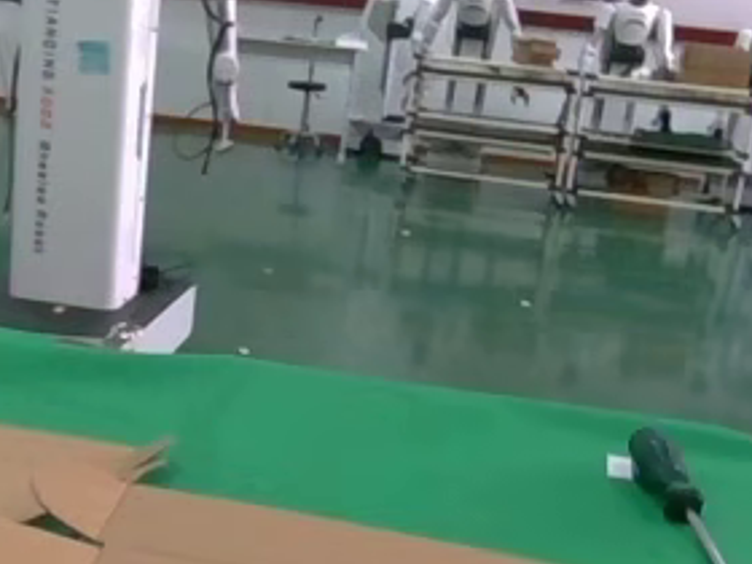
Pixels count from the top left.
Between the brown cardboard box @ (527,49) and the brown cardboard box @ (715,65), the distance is one hundred ten centimetres.
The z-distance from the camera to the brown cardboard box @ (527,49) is six hundred forty-nine centimetres.
